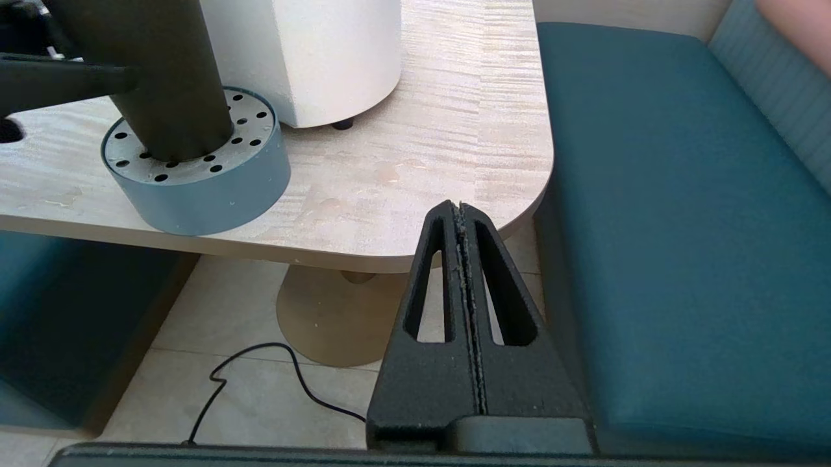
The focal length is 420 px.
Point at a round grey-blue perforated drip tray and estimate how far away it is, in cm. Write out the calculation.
Pixel: (197, 196)
Edge pixels: (123, 189), (282, 142)
Apparent size = √((282 - 123)² + (189 - 142)²) = 166 px
Real size ≈ 10.9 cm
Depth = focal length × real size / apparent size = 420 × 10.9 / 166 = 27.6 cm
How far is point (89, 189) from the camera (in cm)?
32.4
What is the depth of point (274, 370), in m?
0.90
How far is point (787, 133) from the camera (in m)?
0.86
